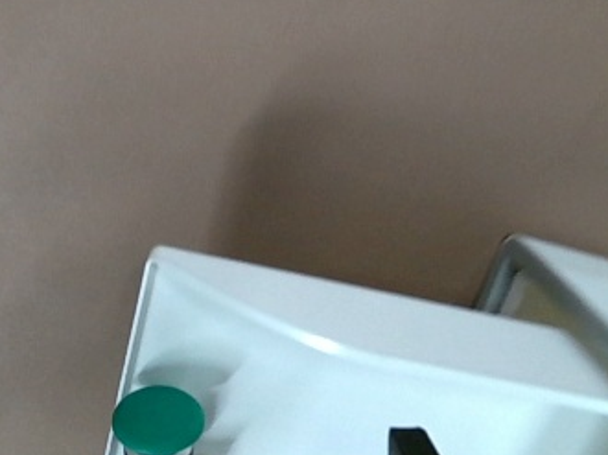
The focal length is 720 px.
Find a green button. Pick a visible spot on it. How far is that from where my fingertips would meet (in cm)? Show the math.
Where the fingertips would meet: at (178, 442), depth ≈ 16.4 cm
Green button: at (157, 420), depth ≈ 27.7 cm
Ahead = object depth - fingertip depth = 27.7 - 16.4 = 11.3 cm
Right of the fingertips ≈ -1.6 cm
Down from the fingertips ≈ 3.3 cm
Total distance = √(ahead² + right² + down²) = √(11.3² + (-1.6)² + 3.3²) = 11.9 cm
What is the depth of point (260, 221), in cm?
37.5
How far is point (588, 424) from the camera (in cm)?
28.4
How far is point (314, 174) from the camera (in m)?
0.367
